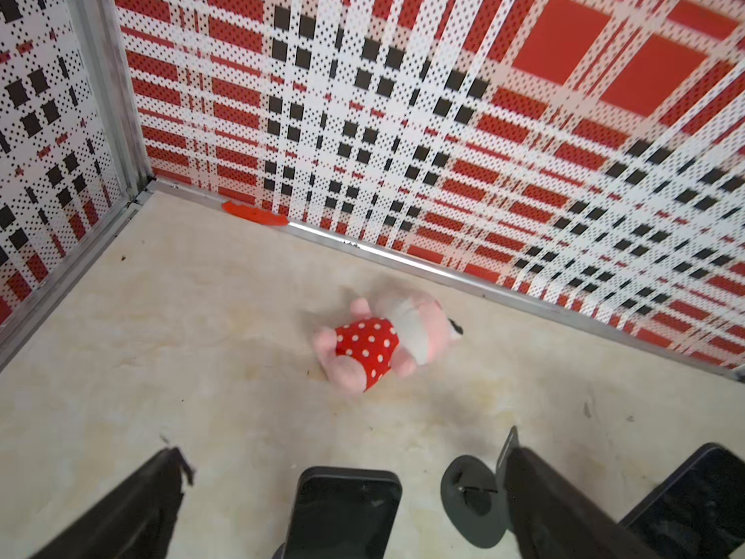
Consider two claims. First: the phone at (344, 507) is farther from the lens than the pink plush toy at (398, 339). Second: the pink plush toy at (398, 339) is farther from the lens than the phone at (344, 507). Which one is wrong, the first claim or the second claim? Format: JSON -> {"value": "the first claim"}
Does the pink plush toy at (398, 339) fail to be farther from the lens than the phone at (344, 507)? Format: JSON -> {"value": "no"}
